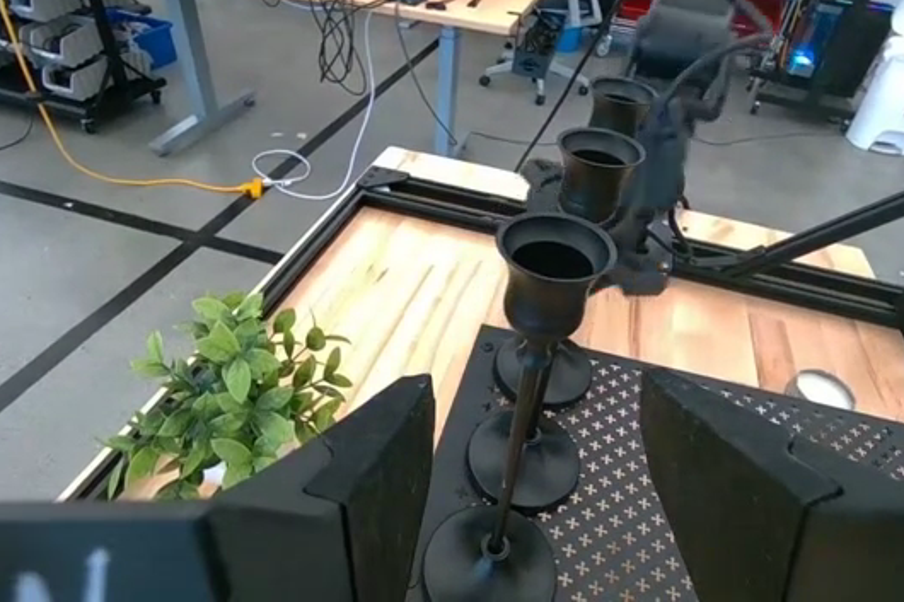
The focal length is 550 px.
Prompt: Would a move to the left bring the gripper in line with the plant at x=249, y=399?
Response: yes

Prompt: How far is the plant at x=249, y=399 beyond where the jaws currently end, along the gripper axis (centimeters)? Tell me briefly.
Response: The plant at x=249, y=399: 21.6 cm.

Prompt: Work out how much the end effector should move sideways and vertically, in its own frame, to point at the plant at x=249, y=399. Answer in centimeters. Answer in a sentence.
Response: Shift 16.7 cm left and 12.7 cm down.

